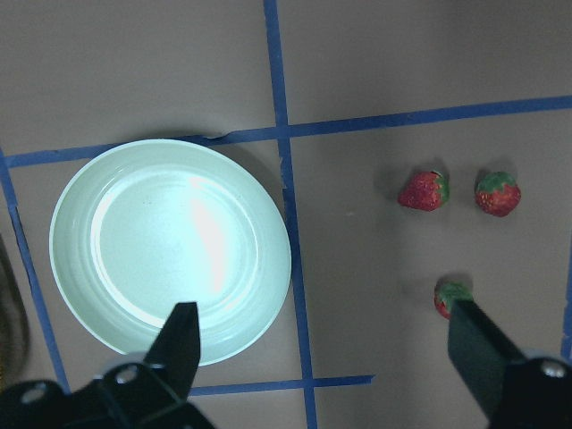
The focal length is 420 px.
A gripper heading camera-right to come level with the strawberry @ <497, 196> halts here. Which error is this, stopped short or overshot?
Stopped short

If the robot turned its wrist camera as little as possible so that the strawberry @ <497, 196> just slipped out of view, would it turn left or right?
Left

